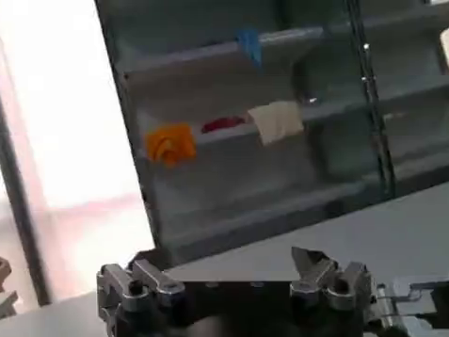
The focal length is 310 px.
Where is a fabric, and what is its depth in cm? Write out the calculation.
Location: (277, 117)
Edge pixels: (271, 103), (283, 138)
Span in pixels = √((283 − 271)² + (138 − 103)²) = 37 px
True span ≈ 15.2 cm
Distance = focal length × true span ÷ span in pixels = 310 × 15.2 ÷ 37 = 127.4 cm
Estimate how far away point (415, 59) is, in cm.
185.8
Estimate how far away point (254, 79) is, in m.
1.681
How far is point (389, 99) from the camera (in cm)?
141.1
